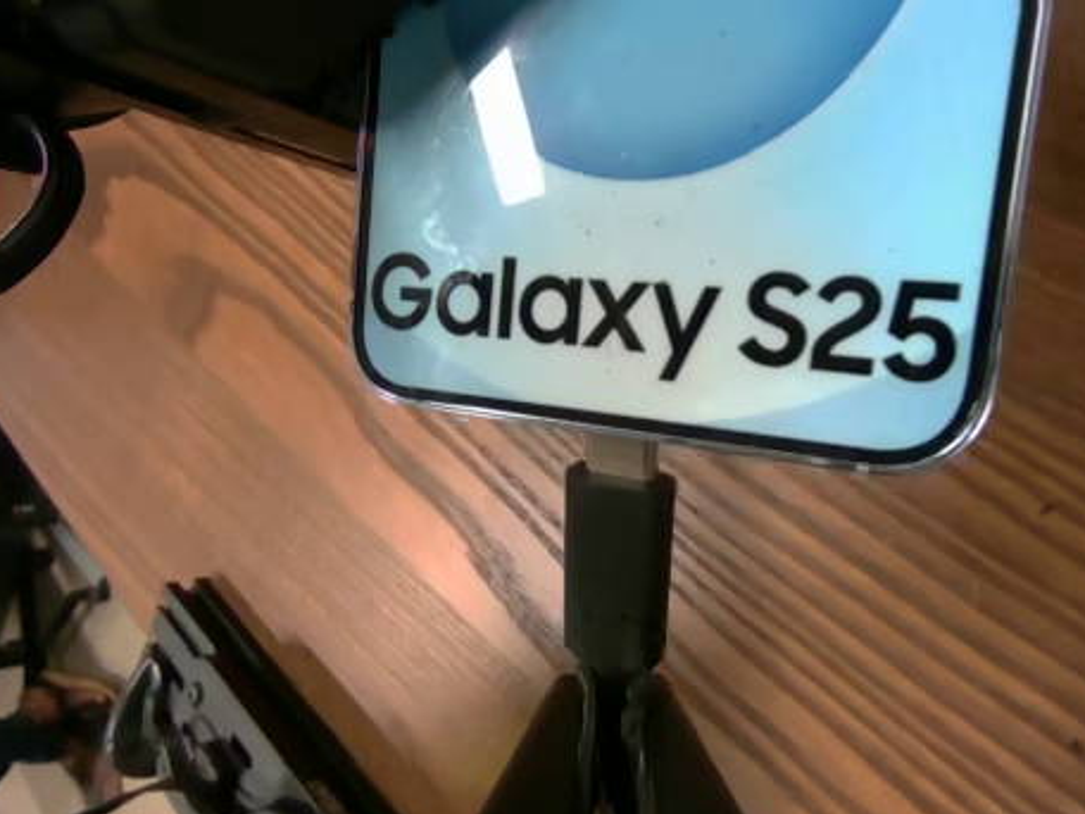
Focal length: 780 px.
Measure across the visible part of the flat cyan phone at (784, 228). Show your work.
Real size ~ 7.0 cm
Edges: (360, 212), (1014, 238)
Size in the image = sqrt((1014 - 360)**2 + (238 - 212)**2) = 655 px
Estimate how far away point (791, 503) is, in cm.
20.6
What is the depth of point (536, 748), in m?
0.071
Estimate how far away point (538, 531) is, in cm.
25.2
